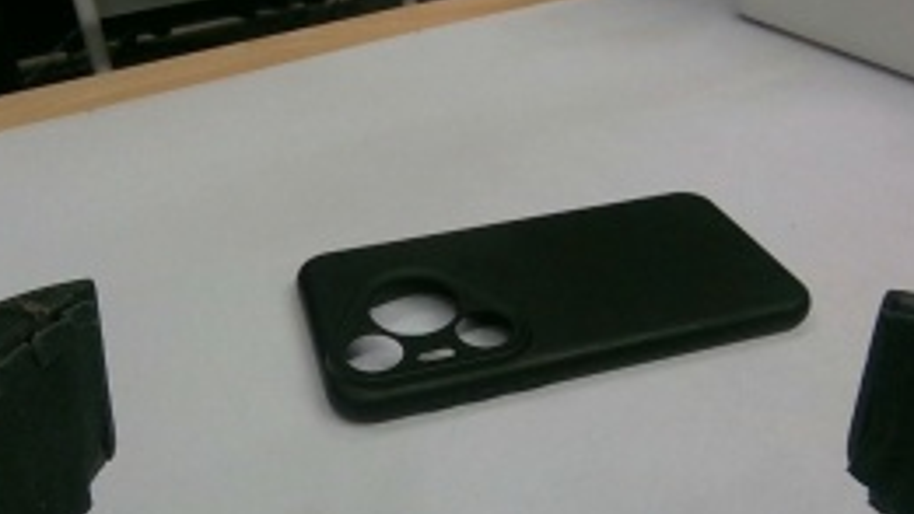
(1) Guess the length of the black phone case. [m] Number only.
Solution: 0.161
(2) Depth estimate for the black phone case, please. [m] Number only.
Solution: 0.251
